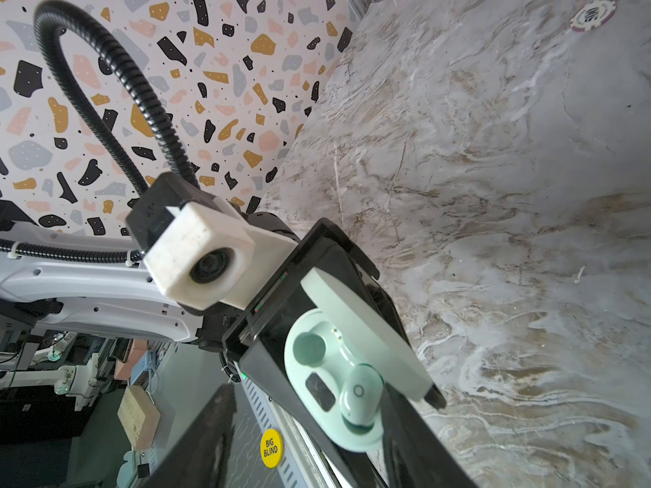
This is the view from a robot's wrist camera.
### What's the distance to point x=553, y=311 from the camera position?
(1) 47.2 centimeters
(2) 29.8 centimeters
(2) 29.8 centimeters

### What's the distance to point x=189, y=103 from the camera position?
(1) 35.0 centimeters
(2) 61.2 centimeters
(2) 61.2 centimeters

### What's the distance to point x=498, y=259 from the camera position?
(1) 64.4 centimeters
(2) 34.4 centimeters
(2) 34.4 centimeters

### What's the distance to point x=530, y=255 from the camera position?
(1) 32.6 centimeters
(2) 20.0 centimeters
(1) 32.6 centimeters

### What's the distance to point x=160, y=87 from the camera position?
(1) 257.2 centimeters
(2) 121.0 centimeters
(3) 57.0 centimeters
(3) 57.0 centimeters

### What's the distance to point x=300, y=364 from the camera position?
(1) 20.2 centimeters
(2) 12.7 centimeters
(2) 12.7 centimeters

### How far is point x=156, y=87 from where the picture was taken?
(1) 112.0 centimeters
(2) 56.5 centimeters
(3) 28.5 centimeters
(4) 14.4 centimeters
(2) 56.5 centimeters

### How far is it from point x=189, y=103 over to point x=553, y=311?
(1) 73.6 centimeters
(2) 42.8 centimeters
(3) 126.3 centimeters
(1) 73.6 centimeters

